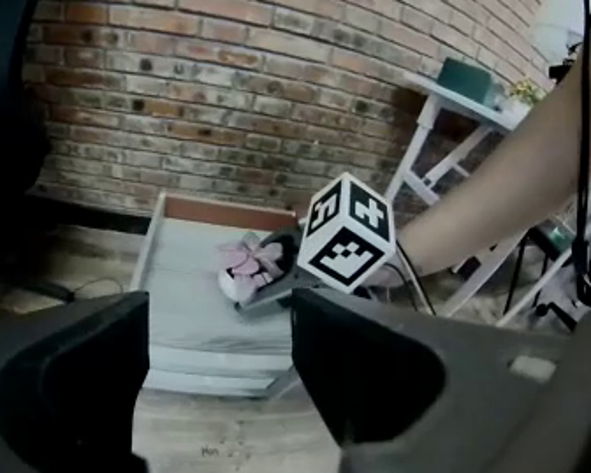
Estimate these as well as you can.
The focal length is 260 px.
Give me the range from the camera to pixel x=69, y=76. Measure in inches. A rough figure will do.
18 inches
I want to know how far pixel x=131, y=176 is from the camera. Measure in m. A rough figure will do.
0.72 metres
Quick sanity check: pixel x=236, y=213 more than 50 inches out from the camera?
No
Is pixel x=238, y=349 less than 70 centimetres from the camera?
Yes
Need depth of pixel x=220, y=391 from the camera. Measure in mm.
611 millimetres
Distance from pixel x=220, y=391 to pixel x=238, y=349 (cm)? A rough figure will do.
28 centimetres
